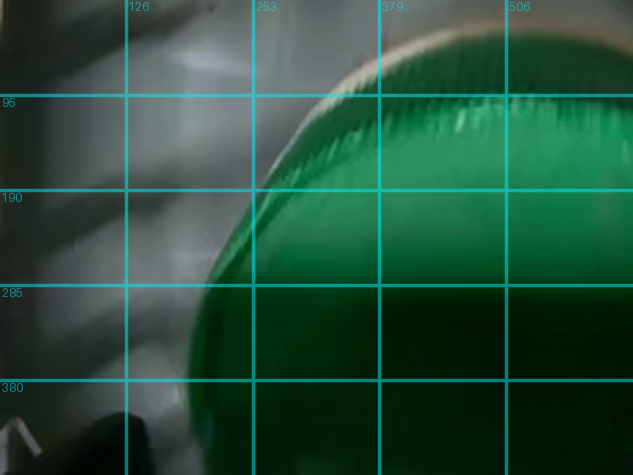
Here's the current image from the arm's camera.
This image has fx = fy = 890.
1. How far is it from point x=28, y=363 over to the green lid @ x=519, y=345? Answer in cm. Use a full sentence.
A straight line from point x=28, y=363 to the green lid @ x=519, y=345 would be 12.7 cm long.
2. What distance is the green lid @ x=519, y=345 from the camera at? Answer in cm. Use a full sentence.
Measured from the camera, the green lid @ x=519, y=345 is 8.2 cm away.
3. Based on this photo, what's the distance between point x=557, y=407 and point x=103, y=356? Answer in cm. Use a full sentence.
Going straight from point x=557, y=407 to point x=103, y=356 covers 12.9 cm.
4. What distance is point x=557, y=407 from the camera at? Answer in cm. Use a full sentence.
The camera's distance to point x=557, y=407 comes out to 8.4 cm.
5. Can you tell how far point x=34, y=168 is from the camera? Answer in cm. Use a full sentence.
In this image, the depth of point x=34, y=168 is roughly 17.1 cm.
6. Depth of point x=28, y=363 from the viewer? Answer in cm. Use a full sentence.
The distance from the camera to point x=28, y=363 is 18.6 cm.
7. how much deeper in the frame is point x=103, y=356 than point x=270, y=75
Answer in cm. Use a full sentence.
How much farther point x=103, y=356 is than point x=270, y=75 from the camera: 3.0 cm.
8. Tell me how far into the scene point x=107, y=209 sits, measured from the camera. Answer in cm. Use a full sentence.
The distance between the lens and point x=107, y=209 is 18.2 cm.
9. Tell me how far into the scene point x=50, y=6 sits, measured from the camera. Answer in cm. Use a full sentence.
The depth of point x=50, y=6 is 15.9 cm.
